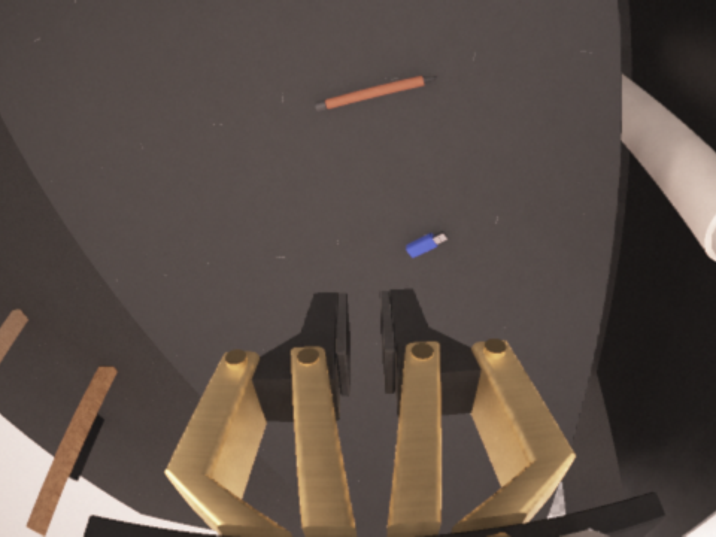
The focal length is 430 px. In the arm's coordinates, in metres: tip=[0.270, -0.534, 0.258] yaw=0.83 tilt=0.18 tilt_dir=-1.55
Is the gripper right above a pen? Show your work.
Pen: pixel (373, 93)
Spot straight below the gripper: (401, 56)
Gap right in the picture ≈ -0.022 m
Gap up in the picture ≈ -0.029 m
Picture right, in the arm's axes = (cos(yaw), sin(yaw)) = (cos(0.83), sin(0.83)) = (0.675, 0.738)
Picture up, in the arm's axes = (-sin(yaw), cos(yaw)) = (-0.738, 0.675)
Move = gap right × picture right + gap up × picture up = -0.022 × (0.675, 0.738) + (-0.029) × (-0.738, 0.675) = (0.007, -0.036) m
Target = tip + move = (0.270, -0.534) + (0.007, -0.036) = (0.277, -0.570) m
Distance to move = √(0.007² + (-0.036)²) = 0.037 m
Lined up (within 0.02 m)? 0.037 ≥ 0.02, so no
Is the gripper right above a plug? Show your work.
Plug: pixel (425, 243)
Spot straight below the gripper: (401, 56)
Gap right in the picture ≈ 0.025 m
Gap up in the picture ≈ -0.179 m
Picture right, in the arm's axes = (cos(yaw), sin(yaw)) = (cos(0.83), sin(0.83)) = (0.675, 0.738)
Picture up, in the arm's axes = (-sin(yaw), cos(yaw)) = (-0.738, 0.675)
Move = gap right × picture right + gap up × picture up = 0.025 × (0.675, 0.738) + (-0.179) × (-0.738, 0.675) = (0.149, -0.102) m
Target = tip + move = (0.270, -0.534) + (0.149, -0.102) = (0.419, -0.636) m
Distance to move = √(0.149² + (-0.102)²) = 0.181 m
Lined up (within 0.02 m)? 0.181 ≥ 0.02, so no
